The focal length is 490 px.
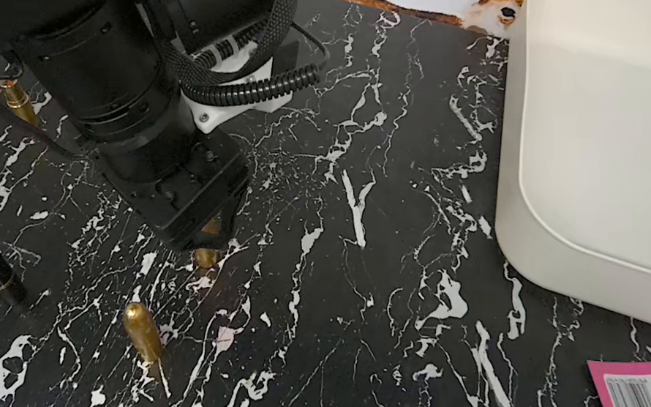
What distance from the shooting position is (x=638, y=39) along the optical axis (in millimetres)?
590

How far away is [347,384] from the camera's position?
375 millimetres

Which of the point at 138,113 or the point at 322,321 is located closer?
the point at 138,113

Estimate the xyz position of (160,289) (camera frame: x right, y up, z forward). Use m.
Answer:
(-0.136, -0.065, 0.396)

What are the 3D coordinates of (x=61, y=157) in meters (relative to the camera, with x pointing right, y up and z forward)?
(-0.260, 0.042, 0.454)

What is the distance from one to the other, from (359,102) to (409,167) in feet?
0.299

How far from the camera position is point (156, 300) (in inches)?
15.42

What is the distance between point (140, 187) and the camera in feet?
0.867

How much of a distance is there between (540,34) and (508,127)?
0.187 m

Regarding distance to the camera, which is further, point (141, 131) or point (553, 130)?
point (553, 130)

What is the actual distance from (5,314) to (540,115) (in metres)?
0.533

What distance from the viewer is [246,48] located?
0.737 ft

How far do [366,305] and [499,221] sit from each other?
136 mm

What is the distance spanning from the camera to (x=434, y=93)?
1.805 ft

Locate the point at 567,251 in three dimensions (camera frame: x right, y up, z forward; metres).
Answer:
(0.174, -0.031, 0.383)

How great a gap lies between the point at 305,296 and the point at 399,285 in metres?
0.079

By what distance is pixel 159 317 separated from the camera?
0.384 m

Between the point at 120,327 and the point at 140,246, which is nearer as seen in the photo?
the point at 120,327

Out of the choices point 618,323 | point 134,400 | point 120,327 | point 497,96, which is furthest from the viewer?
point 497,96

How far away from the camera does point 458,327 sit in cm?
40.8

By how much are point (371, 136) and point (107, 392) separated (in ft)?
1.054

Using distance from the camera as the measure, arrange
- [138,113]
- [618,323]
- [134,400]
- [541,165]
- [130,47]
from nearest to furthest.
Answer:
[130,47], [138,113], [134,400], [618,323], [541,165]

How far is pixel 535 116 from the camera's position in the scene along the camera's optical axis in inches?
21.13
